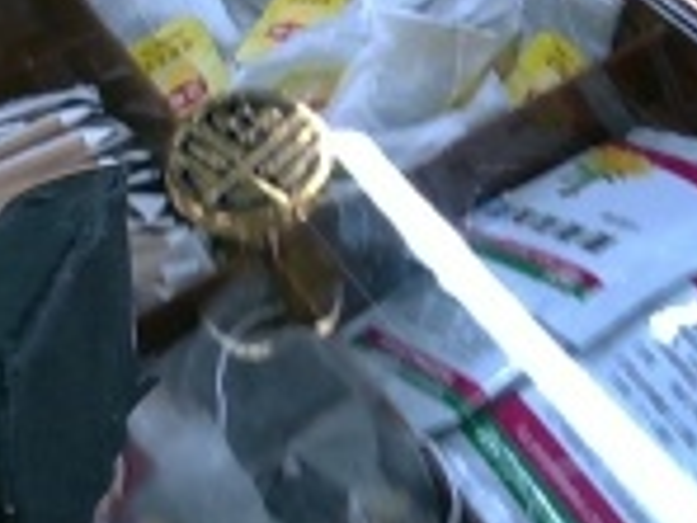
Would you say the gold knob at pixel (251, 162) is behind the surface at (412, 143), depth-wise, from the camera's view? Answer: No
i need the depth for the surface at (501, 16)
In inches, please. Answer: Approx. 10.8 inches
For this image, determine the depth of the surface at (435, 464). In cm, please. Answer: Approx. 19.3 centimetres
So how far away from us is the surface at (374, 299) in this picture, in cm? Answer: Approx. 23.3 centimetres
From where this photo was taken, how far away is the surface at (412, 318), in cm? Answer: Approx. 23.1 centimetres
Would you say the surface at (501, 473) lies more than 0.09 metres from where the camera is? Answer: Yes
